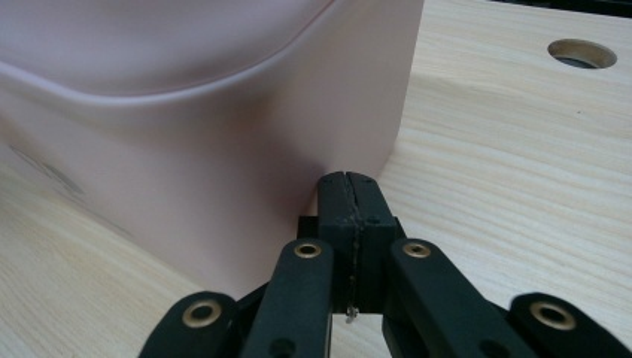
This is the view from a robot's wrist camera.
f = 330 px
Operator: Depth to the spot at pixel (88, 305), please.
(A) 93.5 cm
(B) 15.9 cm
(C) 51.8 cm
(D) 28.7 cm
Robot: (B)
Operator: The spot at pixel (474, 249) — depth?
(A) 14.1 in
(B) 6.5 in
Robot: (B)
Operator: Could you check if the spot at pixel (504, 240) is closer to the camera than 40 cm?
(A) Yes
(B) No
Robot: (A)
